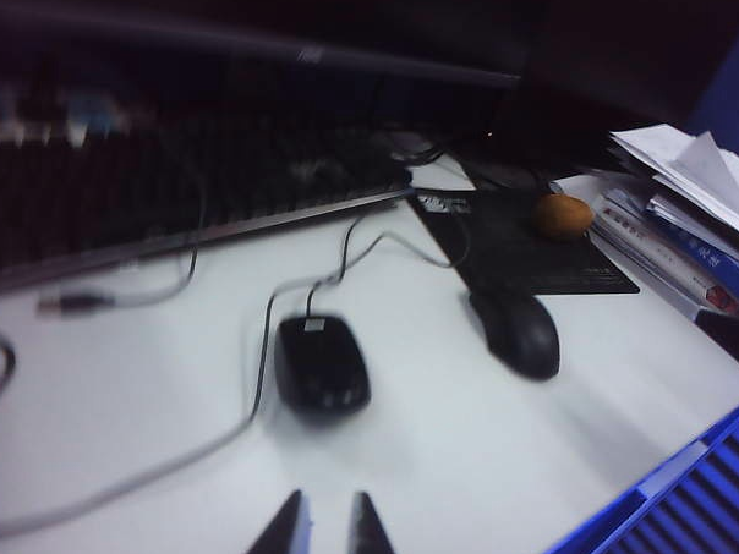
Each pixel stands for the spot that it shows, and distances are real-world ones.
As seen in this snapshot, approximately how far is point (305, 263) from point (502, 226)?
0.945ft

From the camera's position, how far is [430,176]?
73.6 centimetres

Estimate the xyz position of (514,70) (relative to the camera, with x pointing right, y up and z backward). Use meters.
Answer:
(0.183, 0.262, -0.700)

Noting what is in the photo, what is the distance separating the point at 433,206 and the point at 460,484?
1.247 ft

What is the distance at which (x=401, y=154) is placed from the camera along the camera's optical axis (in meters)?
0.763

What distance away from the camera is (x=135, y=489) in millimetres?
305

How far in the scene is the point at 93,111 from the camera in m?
0.534

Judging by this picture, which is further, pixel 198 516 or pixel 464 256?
pixel 464 256

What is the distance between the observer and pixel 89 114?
524 millimetres

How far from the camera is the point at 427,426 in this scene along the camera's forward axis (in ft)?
1.303

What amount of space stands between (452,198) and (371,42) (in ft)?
0.732

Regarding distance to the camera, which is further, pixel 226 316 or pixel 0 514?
pixel 226 316

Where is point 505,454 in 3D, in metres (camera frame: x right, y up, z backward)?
(0.098, -0.128, -0.397)

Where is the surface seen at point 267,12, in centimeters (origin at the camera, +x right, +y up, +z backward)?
(-8.8, 22.9, -48.6)

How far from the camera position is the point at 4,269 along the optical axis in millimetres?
370

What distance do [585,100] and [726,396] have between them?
0.442 metres

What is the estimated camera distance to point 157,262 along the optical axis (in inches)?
17.65

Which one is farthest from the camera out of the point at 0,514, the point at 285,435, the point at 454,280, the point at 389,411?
the point at 454,280

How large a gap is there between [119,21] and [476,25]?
37.3cm

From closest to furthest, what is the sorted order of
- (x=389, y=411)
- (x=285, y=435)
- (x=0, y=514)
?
(x=0, y=514) → (x=285, y=435) → (x=389, y=411)

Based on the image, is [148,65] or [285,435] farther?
[148,65]

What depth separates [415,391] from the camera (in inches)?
16.51

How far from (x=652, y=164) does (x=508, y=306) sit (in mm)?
332
